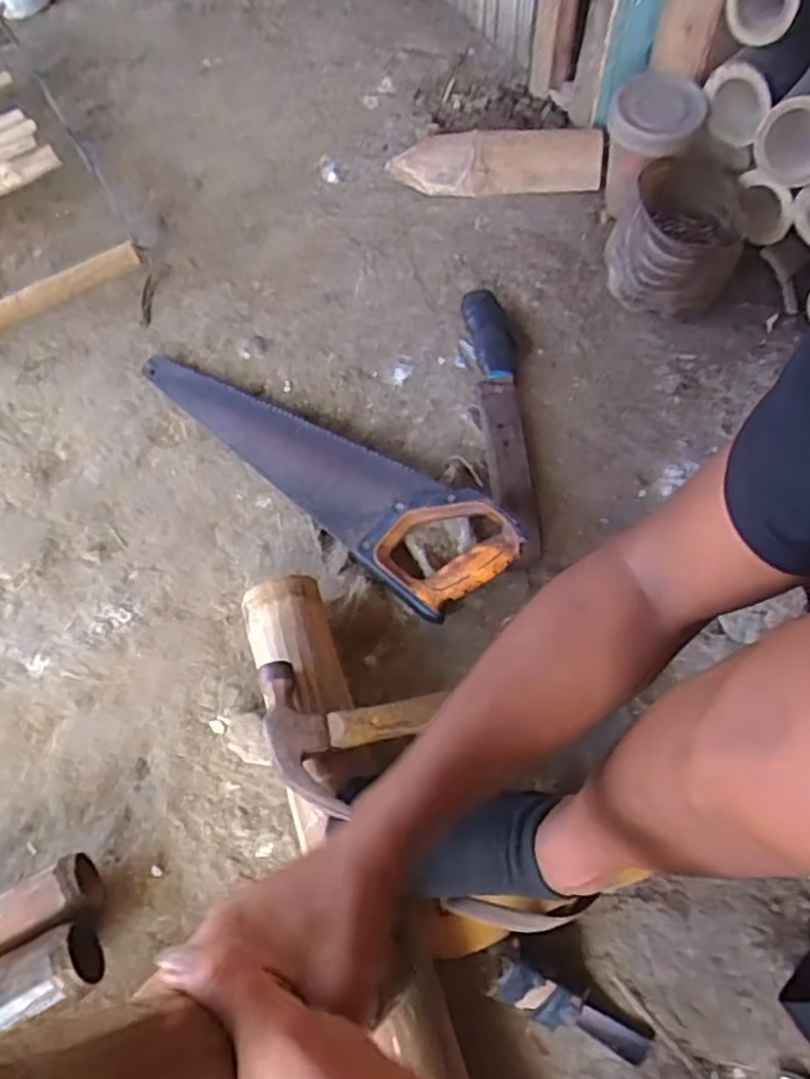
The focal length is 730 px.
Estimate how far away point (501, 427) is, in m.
0.81
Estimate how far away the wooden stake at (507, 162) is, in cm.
99.3
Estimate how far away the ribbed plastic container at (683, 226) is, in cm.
87.8
